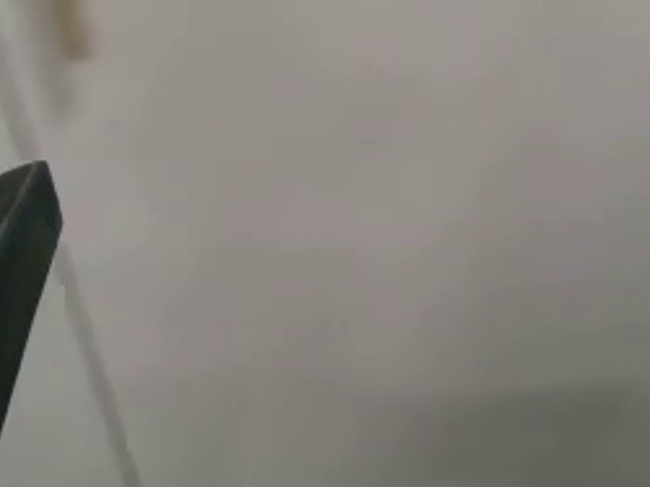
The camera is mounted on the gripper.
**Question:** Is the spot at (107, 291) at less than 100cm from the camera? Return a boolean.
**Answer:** true

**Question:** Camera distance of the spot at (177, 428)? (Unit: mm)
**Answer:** about 549mm

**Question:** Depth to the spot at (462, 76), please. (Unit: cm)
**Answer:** about 35cm

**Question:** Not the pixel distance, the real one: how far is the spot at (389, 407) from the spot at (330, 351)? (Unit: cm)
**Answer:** about 8cm

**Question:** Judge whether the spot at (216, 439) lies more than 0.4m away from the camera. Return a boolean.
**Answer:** true

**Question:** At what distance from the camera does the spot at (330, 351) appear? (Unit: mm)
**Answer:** about 491mm

